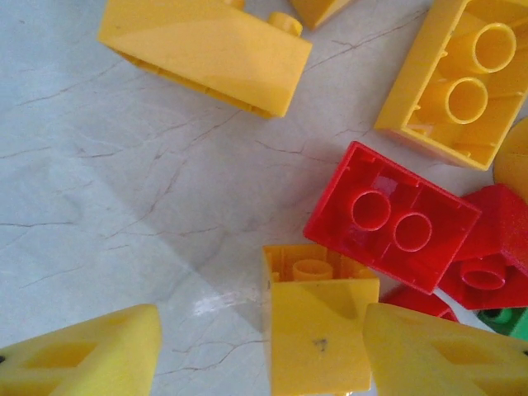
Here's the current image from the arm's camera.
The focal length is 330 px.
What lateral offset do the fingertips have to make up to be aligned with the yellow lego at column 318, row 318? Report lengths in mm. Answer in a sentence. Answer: The horizontal offset in the image from the tool tip to the yellow lego at column 318, row 318 is 17 millimetres right.
